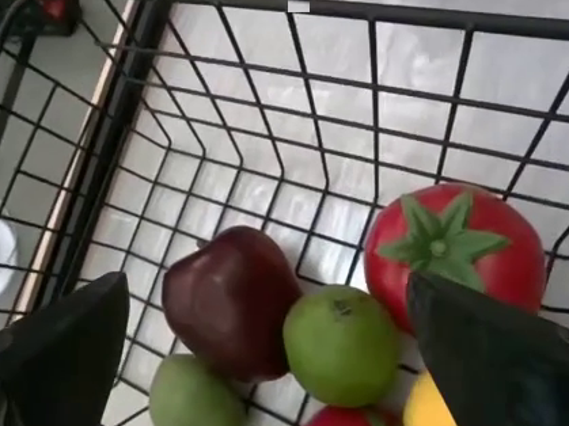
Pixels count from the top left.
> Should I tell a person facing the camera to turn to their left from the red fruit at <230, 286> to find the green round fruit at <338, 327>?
yes
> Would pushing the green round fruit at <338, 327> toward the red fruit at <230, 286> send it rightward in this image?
no
